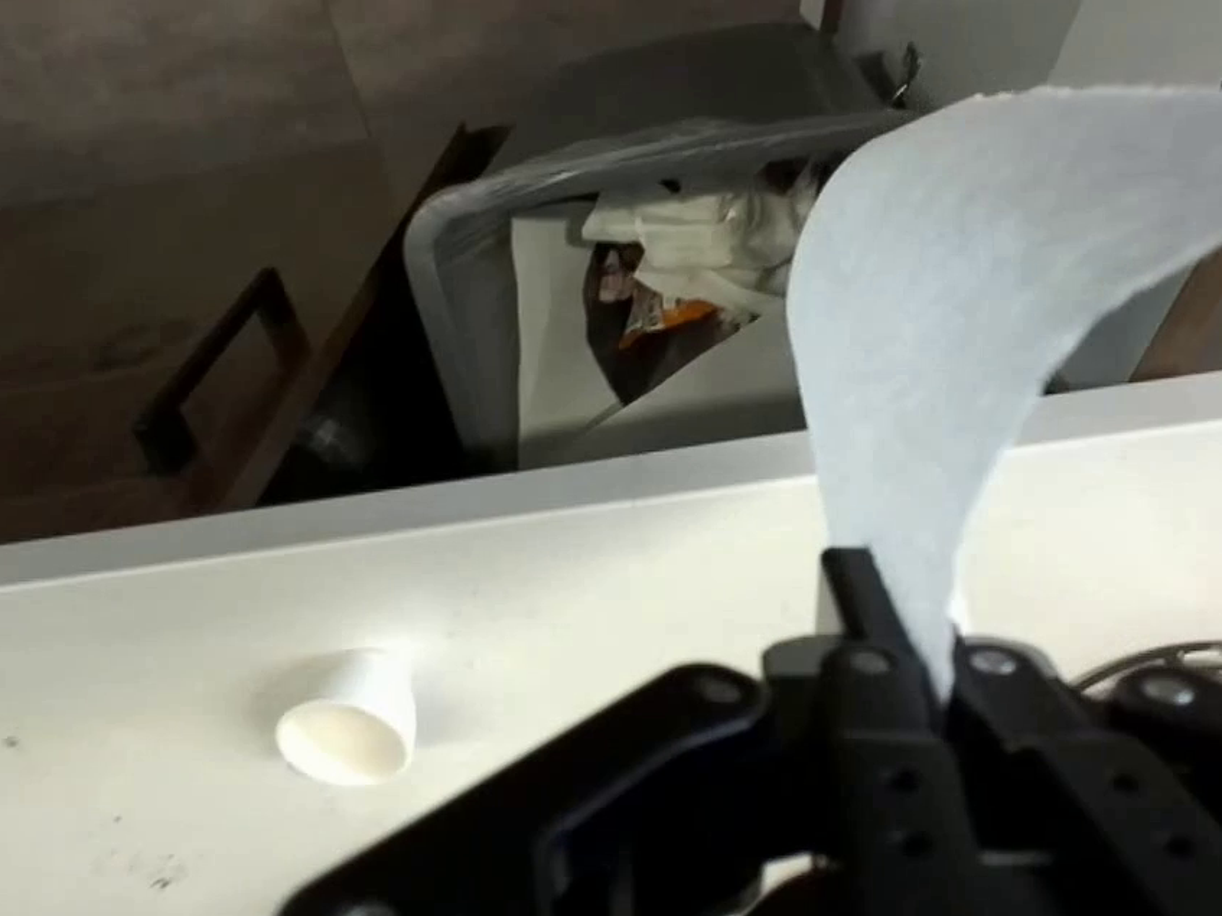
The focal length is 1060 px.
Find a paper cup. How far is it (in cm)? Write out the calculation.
Location: (348, 730)
Endpoints: (282, 717), (414, 717)
Apparent size = 414 - 282 = 132 px
Actual size ≈ 6.3 cm
Distance from the camera = focal length × actual size / apparent size = 1060 × 6.3 / 132 = 50.6 cm
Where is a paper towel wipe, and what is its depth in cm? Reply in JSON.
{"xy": [1014, 211], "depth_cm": 14.7}
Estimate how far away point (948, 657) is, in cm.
13.2
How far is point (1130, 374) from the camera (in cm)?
50.2
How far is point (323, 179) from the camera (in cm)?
115.4
